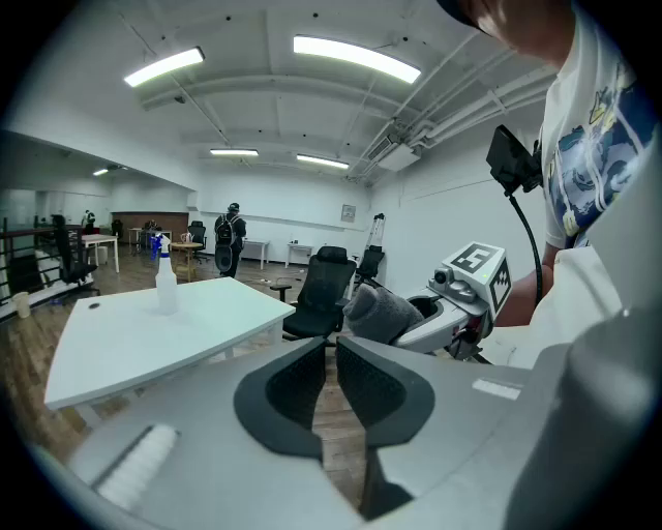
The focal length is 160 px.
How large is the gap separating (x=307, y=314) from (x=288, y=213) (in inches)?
149.53

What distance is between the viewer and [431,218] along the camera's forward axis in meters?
2.294

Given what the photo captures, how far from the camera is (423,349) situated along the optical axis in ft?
0.450

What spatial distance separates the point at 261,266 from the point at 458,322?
4269 mm

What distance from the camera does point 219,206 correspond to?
4.041 m

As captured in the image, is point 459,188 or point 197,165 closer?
point 459,188

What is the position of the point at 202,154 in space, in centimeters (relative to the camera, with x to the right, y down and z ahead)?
(-378.2, -318.6, 326.9)

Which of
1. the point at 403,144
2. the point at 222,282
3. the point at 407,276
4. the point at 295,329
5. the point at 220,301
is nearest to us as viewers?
the point at 220,301

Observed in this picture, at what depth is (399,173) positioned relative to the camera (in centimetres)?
318.7

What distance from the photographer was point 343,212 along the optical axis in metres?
4.656

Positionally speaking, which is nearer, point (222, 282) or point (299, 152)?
point (222, 282)

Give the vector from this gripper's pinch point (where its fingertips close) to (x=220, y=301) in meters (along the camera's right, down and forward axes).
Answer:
(-0.517, 0.129, 0.518)

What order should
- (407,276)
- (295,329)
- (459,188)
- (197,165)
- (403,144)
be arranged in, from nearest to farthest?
(295,329), (459,188), (403,144), (407,276), (197,165)

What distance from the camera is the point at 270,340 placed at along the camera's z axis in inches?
26.41

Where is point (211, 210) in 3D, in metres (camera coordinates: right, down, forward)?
(-3.674, -1.607, 4.016)

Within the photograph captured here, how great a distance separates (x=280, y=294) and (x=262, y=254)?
2950 mm

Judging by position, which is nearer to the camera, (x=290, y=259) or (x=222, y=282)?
(x=222, y=282)

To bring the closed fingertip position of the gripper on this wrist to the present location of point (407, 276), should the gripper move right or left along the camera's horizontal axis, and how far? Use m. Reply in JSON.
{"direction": "right", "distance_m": 1.452}

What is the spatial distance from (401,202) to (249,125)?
3781 millimetres

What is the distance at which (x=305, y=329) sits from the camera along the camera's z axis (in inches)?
41.01

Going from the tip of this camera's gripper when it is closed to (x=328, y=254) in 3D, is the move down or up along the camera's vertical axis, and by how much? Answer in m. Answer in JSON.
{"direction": "up", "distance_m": 0.140}

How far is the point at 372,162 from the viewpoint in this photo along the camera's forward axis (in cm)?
295.8

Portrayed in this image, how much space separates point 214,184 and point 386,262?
544.6cm

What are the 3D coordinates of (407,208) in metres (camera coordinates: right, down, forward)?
(1.582, -1.118, 2.949)

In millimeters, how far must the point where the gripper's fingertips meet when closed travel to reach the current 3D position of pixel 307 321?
1155

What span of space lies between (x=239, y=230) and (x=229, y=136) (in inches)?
108.96

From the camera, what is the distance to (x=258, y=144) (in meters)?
3.112
